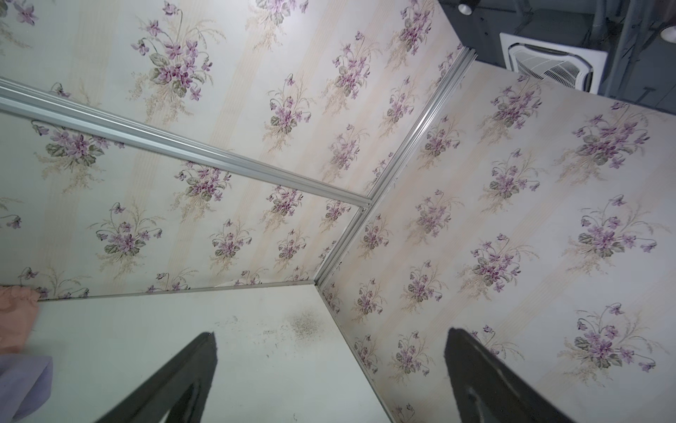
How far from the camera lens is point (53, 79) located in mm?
366

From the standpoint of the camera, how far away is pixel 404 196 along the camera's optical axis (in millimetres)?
842

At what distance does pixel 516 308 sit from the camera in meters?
0.596

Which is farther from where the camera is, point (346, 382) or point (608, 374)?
point (346, 382)

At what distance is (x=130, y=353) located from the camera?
478 millimetres

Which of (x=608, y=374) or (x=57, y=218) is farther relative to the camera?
(x=608, y=374)

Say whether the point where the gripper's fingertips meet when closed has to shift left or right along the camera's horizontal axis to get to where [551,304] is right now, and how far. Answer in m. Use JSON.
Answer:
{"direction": "right", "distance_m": 0.513}

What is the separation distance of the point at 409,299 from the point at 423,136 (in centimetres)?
51.8

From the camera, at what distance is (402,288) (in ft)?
2.629

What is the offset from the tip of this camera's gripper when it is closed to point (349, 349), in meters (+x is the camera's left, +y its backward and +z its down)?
(-0.053, -0.706, 0.394)

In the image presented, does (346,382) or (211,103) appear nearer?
(211,103)

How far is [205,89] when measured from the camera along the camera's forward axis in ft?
1.564

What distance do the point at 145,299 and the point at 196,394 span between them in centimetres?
65.5

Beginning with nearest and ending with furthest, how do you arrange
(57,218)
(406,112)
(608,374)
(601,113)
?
(57,218) < (608,374) < (601,113) < (406,112)

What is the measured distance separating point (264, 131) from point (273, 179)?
112 millimetres

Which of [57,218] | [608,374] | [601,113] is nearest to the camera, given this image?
[57,218]

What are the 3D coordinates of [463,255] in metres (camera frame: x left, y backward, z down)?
(-0.381, -0.693, 0.129)

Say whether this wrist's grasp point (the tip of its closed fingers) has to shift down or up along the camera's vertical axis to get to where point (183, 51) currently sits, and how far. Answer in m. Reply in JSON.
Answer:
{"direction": "up", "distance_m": 0.316}

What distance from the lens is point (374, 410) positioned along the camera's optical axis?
2.218ft

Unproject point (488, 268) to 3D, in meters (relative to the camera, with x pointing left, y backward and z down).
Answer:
(-0.425, -0.649, 0.154)

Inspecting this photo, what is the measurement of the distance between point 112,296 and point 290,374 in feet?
1.538

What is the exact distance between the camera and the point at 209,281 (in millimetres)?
716

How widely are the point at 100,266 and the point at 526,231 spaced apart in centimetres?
101.9

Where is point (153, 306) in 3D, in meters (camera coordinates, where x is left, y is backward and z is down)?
(0.434, -0.571, 0.220)

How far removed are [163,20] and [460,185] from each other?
78.3 centimetres

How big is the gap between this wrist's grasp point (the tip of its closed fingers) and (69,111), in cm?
48.2

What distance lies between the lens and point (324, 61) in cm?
56.5
